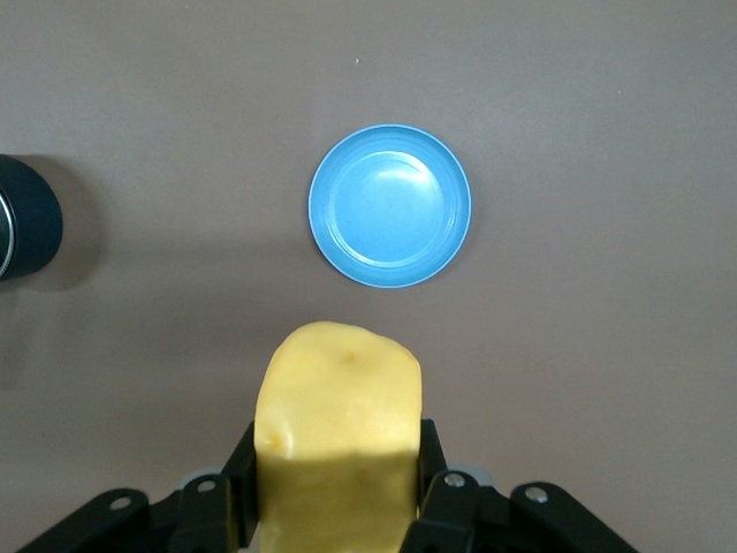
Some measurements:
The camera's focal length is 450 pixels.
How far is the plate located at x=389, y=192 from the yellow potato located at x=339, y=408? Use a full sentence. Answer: The plate located at x=389, y=192 and the yellow potato located at x=339, y=408 are 45.0 cm apart.
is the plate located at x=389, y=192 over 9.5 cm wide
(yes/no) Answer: Yes.
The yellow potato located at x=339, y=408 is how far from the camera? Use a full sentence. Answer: The yellow potato located at x=339, y=408 appears at a camera distance of 13.0 cm.
